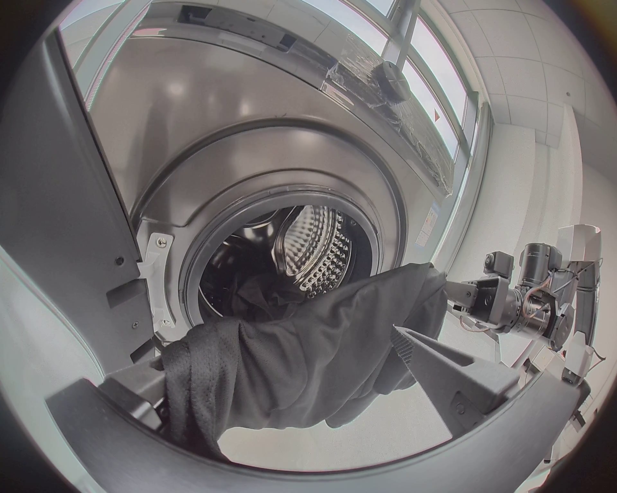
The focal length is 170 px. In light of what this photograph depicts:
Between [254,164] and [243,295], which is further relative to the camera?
[243,295]

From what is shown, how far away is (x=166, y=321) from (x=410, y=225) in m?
0.420

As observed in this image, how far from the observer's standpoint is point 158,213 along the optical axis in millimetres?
122

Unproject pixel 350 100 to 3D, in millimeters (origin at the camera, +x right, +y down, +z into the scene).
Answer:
(45, -157, 141)

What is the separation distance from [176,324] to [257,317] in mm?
179

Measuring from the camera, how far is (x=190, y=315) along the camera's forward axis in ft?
0.565

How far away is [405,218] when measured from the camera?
27.1cm

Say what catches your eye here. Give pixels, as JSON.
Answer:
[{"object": "cloth", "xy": [289, 365]}]

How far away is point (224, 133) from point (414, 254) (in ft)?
1.314

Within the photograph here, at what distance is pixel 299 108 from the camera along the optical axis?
129 millimetres

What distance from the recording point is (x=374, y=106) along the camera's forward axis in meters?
0.152

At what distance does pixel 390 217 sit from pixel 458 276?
2.303 metres

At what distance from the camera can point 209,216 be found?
0.146 meters

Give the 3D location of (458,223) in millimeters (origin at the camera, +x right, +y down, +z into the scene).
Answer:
(1796, -265, 1571)

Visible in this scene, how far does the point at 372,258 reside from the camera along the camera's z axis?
27.5 cm

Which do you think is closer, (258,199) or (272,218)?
(258,199)

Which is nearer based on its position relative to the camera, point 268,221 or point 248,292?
point 248,292

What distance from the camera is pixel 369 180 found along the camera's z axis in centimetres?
21.4
